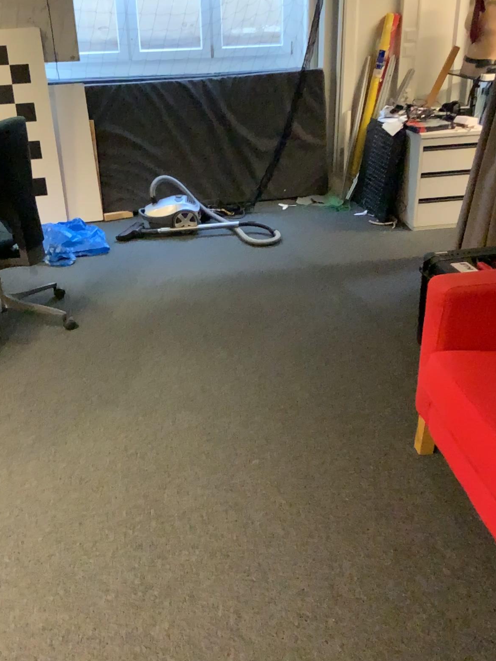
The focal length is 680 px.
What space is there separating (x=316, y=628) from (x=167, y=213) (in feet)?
10.2

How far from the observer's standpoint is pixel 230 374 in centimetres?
279

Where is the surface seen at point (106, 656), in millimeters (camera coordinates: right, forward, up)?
(-339, 1653, -781)

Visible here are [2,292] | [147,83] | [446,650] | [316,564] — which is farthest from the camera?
[147,83]

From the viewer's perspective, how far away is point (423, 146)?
4.12m

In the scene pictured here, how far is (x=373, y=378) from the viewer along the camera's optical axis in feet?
9.01

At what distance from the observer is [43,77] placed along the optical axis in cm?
430

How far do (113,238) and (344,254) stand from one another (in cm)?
144

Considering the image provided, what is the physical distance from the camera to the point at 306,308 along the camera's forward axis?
333cm

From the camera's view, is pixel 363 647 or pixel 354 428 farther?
pixel 354 428

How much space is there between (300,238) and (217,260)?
618 millimetres

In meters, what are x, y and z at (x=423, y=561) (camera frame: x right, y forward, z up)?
(0.48, 1.90, -0.63)

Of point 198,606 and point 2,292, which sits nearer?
point 198,606

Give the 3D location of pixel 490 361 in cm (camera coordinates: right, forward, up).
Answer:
(71, 200, -9)

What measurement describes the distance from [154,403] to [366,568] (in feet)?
3.51

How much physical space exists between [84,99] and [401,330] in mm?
2770

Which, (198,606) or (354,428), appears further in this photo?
(354,428)

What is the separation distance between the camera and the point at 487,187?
10.9 ft

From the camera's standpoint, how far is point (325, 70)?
15.3ft

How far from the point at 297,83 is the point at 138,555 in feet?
12.4

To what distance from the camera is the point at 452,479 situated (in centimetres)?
217

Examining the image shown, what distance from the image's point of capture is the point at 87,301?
3.44 meters

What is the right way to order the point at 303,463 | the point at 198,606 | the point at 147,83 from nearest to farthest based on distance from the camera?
the point at 198,606, the point at 303,463, the point at 147,83
